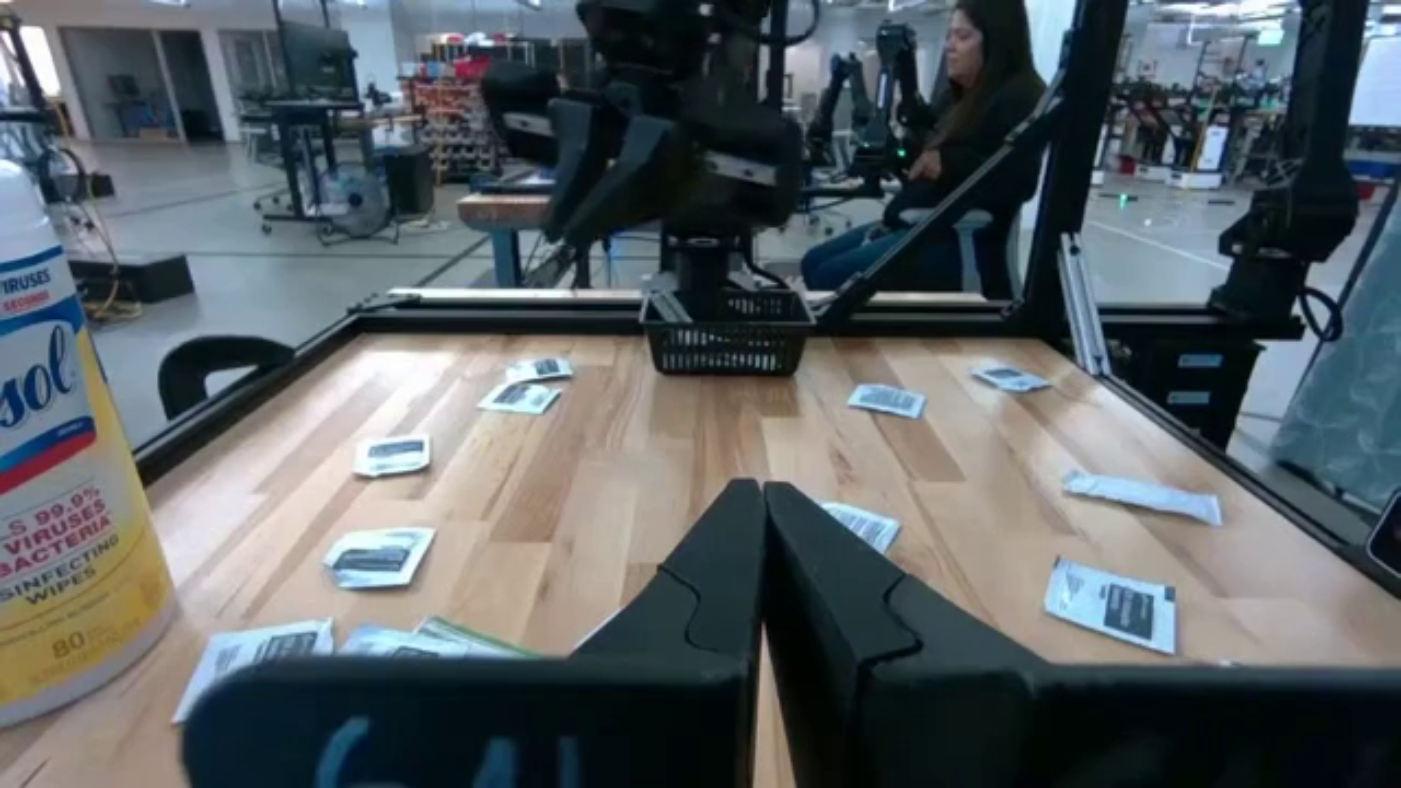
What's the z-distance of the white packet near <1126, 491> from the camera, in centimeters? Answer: 47.2
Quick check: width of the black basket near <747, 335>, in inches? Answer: 5.7
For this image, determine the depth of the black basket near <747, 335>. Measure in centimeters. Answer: 63.3
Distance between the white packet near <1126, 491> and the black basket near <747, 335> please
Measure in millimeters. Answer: 316
